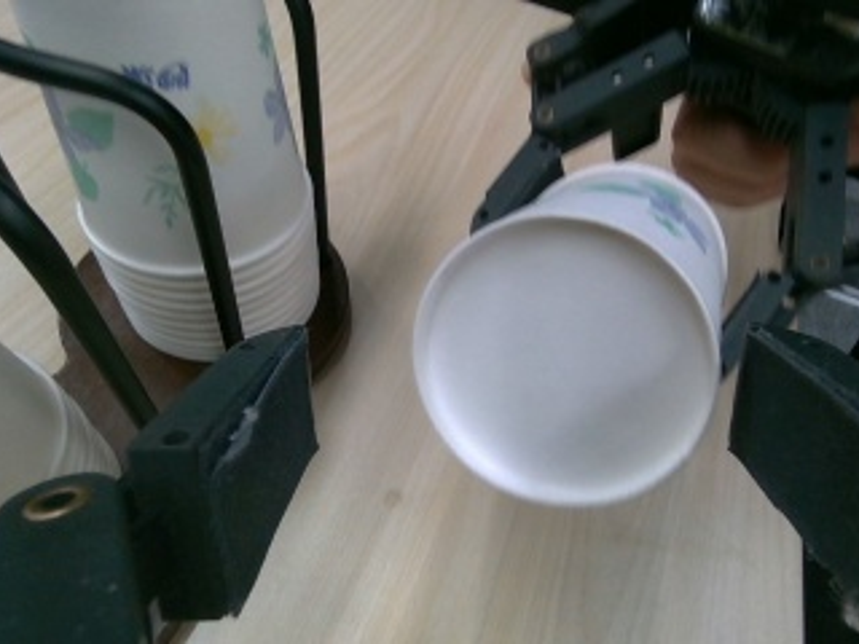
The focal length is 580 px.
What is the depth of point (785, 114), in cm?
15.8
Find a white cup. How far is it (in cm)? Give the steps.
Location: (567, 347)
Edges: (414, 334), (718, 334)
Size in the image = 718 - 414 = 304 px
Real size ≈ 5.2 cm
Distance = focal length × real size / size in the image = 580 × 5.2 / 304 = 9.9 cm
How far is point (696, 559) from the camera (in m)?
0.213
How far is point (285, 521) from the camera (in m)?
0.197
